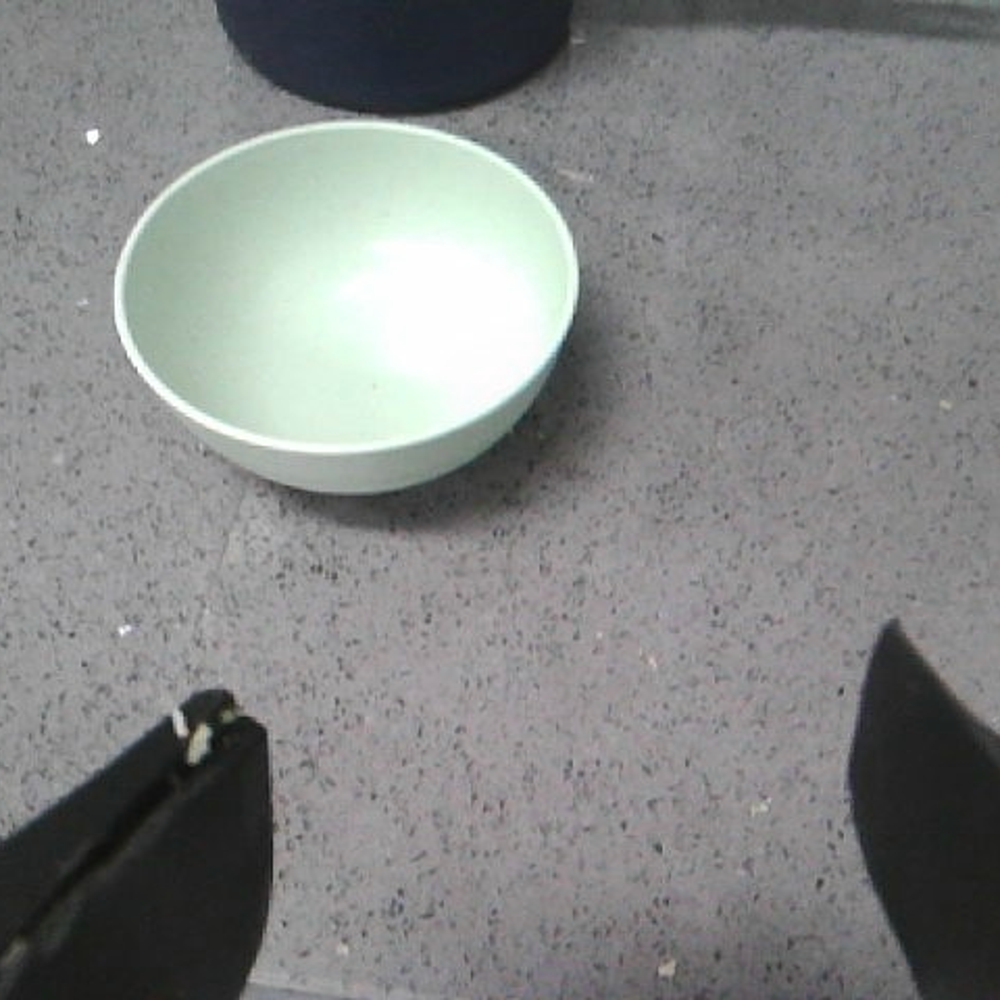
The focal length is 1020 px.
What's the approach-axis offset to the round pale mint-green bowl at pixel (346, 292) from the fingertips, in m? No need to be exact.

0.27m

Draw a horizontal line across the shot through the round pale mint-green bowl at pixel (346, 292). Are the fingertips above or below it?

below

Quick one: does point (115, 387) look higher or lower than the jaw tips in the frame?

higher

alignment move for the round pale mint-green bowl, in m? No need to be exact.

left by 0.07m and up by 0.00m

